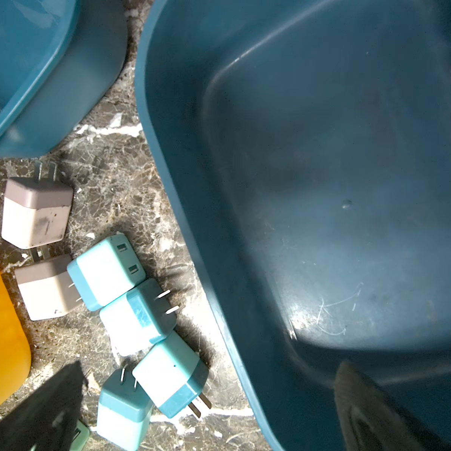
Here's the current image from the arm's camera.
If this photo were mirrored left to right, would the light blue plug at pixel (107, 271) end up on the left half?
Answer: no
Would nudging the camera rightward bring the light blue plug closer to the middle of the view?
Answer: no
